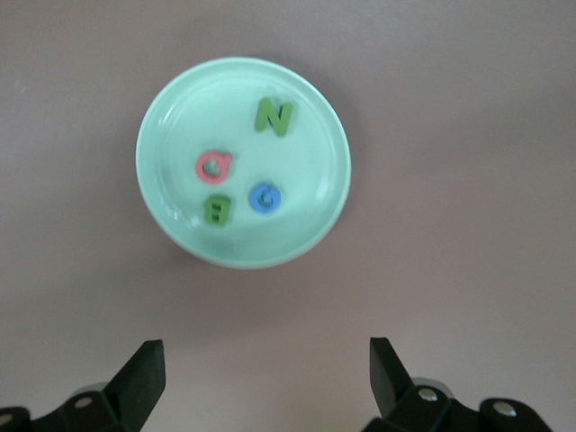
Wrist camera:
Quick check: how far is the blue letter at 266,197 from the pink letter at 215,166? about 5.9 cm
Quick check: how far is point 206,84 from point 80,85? about 11.9 cm
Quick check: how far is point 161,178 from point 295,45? about 17.6 cm
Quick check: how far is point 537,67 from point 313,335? about 36.4 cm
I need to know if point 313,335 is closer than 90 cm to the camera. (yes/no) yes
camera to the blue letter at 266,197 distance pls about 34.9 cm
